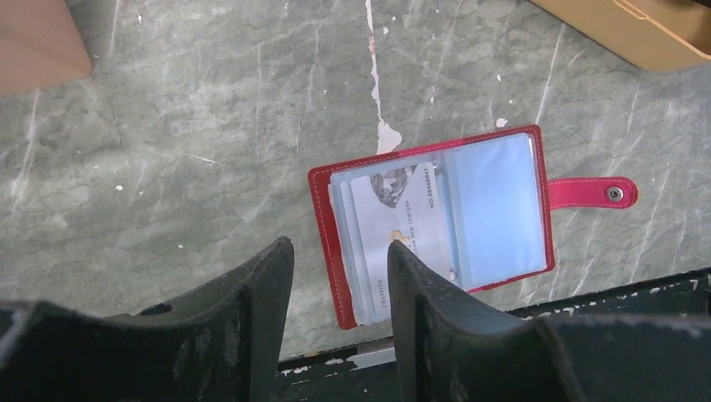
Can you tell me which is farther away, the surface at (593, 94) or the surface at (350, 53)? -> surface at (593, 94)
Report the point-to-point distance between the surface at (471, 251) and the pale credit card located at (395, 218). Report lengths in cm. -> 5.9
Estimate how far from the lens the pale credit card located at (395, 218) is. Report lengths in cm. -> 21.7
What distance separates the surface at (471, 251) from the camera? Report lengths in cm. -> 23.4
If I'm looking through this camera, how far away is the surface at (226, 147)? Report lengths in cm. -> 20.4
I want to know how far the surface at (373, 319) is from the camera. Report lengths in cm. -> 22.0
